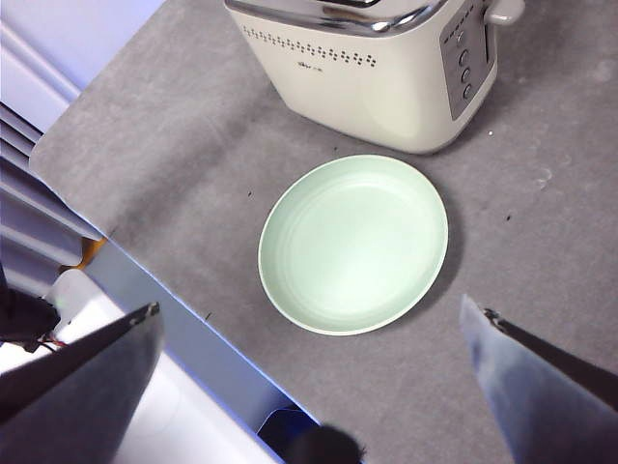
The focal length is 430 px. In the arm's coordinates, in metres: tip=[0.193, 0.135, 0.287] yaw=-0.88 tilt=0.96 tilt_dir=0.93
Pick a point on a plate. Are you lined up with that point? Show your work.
Plate: pixel (353, 242)
Going straight down, the gripper lands at: (421, 432)
Offset right in the picture: about -0.046 m
Offset up in the picture: about 0.181 m
Picture right, in the arm's axes = (cos(yaw), sin(yaw)) = (cos(-0.88), sin(-0.88)) = (0.637, -0.771)
Picture up, in the arm's axes = (-sin(yaw), cos(yaw)) = (0.771, 0.637)
Move = offset right * picture right + offset up * picture up = -0.046 * (0.637, -0.771) + 0.181 * (0.771, 0.637) = (0.110, 0.151) m
Target = tip + move = (0.193, 0.135) + (0.110, 0.151) = (0.303, 0.286) m
Distance to move = sqrt(0.110^2 + 0.151^2) = 0.187 m
Lined up (within 0.02 m)? 0.187 >= 0.02, so no
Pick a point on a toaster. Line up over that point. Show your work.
Toaster: pixel (386, 67)
Going straight down, the gripper lands at: (421, 432)
Offset right in the picture: about 0.020 m (measured in the arm's xy plane; from this camera angle, the point appears left of the landing spot)
Offset up in the picture: about 0.257 m
Picture right, in the arm's axes = (cos(yaw), sin(yaw)) = (cos(-0.88), sin(-0.88)) = (0.637, -0.771)
Picture up, in the arm's axes = (-sin(yaw), cos(yaw)) = (0.771, 0.637)
Move = offset right * picture right + offset up * picture up = 0.020 * (0.637, -0.771) + 0.257 * (0.771, 0.637) = (0.211, 0.148) m
Target = tip + move = (0.193, 0.135) + (0.211, 0.148) = (0.404, 0.283) m
Distance to move = sqrt(0.211^2 + 0.148^2) = 0.258 m
Lined up before the move (within 0.02 m)? 0.258 >= 0.02, so no
